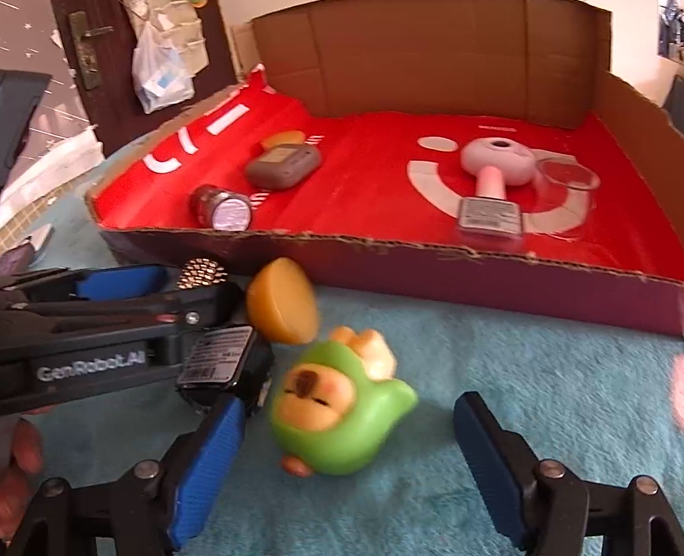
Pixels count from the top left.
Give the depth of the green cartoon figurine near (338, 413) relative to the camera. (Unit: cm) ~9 cm
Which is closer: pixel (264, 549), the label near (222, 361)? Pixel (264, 549)
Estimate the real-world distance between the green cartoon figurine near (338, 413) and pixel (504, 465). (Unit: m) ~0.05 m
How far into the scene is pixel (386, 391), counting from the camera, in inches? ~4 in
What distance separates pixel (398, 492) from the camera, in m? ~0.10 m
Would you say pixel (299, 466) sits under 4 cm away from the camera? No
